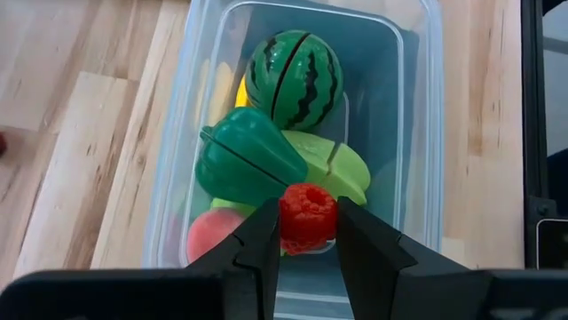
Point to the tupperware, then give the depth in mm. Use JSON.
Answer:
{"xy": [417, 107], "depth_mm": 145}

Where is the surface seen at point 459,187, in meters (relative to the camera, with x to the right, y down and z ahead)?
(0.139, 0.020, 0.229)

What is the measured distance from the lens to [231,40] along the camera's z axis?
0.570 ft

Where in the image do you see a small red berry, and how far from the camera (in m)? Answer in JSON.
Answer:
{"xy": [308, 216], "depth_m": 0.098}

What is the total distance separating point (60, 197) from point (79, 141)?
40 millimetres

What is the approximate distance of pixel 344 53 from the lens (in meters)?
0.190

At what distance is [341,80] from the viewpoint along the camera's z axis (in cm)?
17.1

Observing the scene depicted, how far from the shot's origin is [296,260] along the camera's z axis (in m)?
0.193

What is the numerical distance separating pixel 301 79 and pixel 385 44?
62 mm

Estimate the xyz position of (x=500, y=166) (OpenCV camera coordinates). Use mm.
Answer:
(178, 3, 236)

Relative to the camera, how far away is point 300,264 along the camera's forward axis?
0.187 m

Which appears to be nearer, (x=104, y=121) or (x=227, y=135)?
(x=227, y=135)

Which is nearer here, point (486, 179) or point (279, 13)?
point (279, 13)

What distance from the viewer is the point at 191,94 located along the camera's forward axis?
13.2 centimetres

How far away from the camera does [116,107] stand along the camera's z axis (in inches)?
8.27

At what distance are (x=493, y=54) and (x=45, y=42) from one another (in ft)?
1.210

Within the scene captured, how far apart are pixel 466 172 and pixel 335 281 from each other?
0.485 feet

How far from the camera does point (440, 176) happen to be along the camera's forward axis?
128mm

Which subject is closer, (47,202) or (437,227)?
(437,227)
